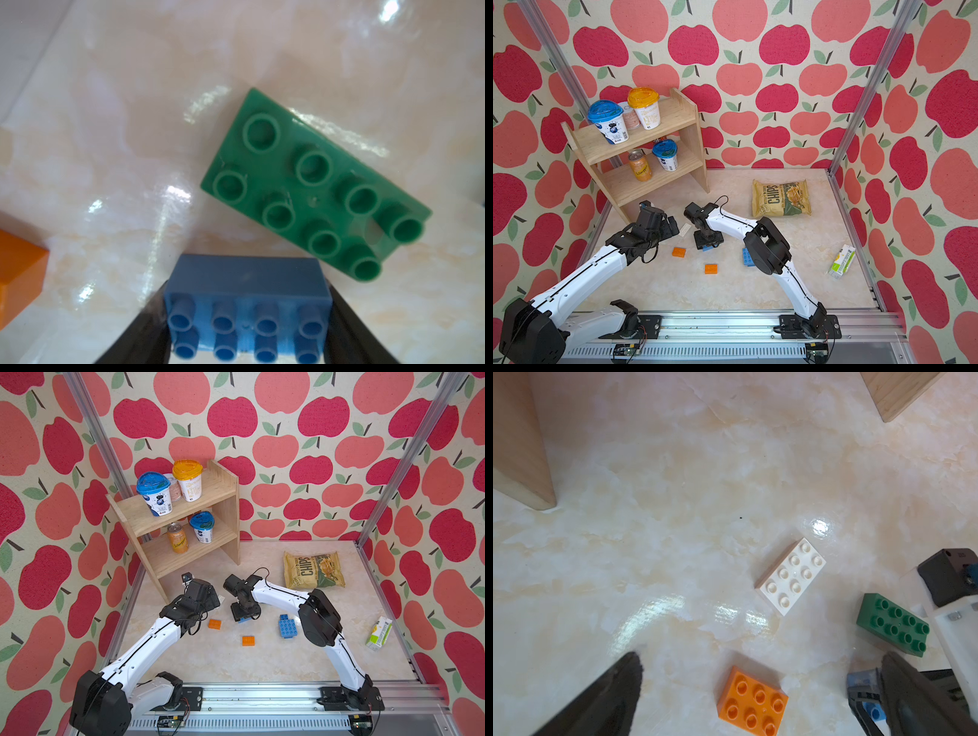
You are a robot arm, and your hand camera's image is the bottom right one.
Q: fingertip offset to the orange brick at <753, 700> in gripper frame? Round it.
1 centimeter left / 12 centimeters down / 5 centimeters forward
